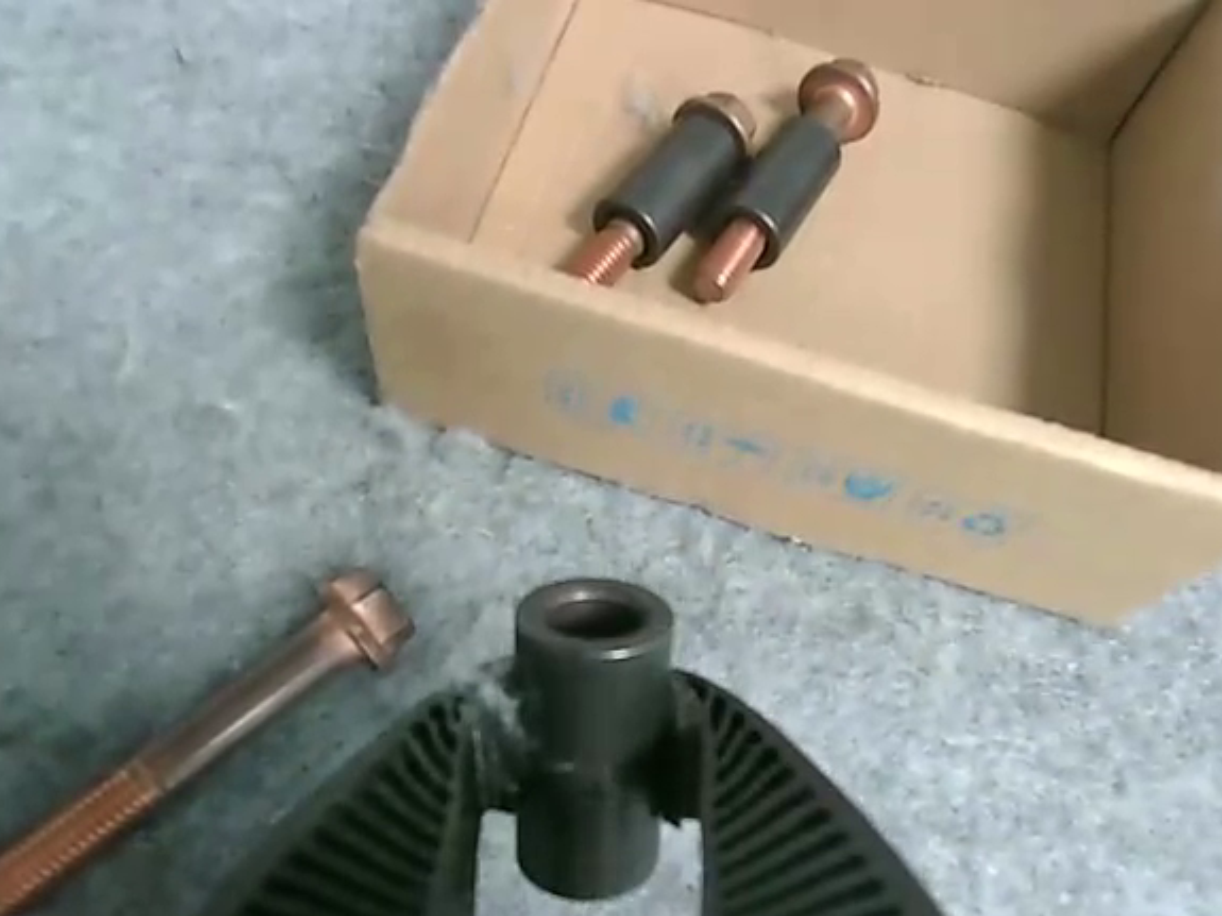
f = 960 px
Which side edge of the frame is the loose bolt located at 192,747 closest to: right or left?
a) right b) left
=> b)
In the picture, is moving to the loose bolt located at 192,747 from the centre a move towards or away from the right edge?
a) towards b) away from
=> b)
